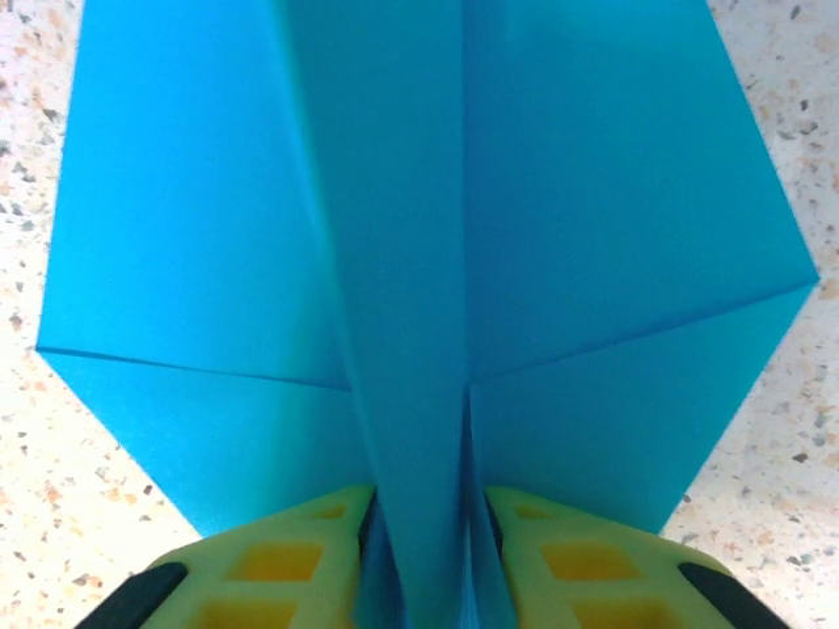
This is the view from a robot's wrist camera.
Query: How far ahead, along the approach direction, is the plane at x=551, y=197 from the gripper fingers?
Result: 0.017 meters
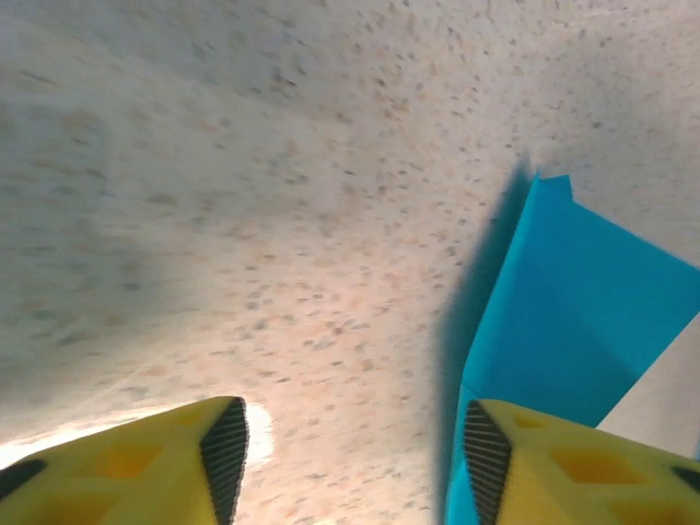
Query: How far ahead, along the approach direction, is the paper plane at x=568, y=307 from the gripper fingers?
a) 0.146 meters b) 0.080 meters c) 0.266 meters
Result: b
